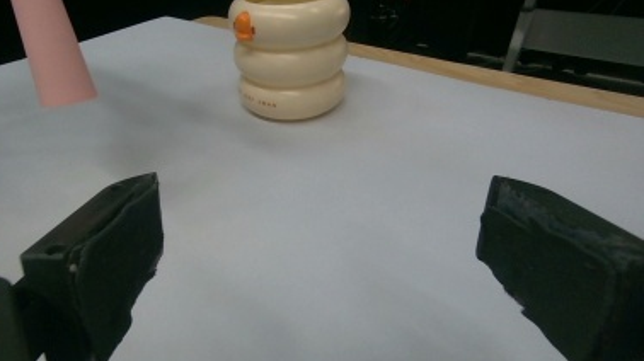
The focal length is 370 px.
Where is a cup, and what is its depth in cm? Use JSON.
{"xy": [288, 17], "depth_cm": 27.6}
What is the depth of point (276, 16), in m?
0.277
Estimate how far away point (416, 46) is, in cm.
190.3
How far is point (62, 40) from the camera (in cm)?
20.4
